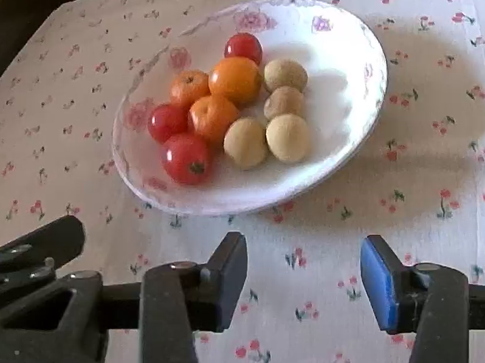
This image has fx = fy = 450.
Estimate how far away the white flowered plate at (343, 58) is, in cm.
28.0
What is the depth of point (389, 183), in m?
0.254
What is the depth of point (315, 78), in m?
0.307
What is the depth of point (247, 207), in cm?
22.3
